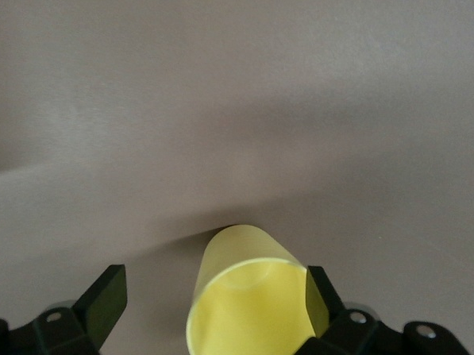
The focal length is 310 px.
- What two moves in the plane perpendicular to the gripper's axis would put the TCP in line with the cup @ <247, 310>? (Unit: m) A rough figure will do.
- Right by 0.02 meters and down by 0.04 meters.
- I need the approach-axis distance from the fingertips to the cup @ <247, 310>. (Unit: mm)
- 42 millimeters.
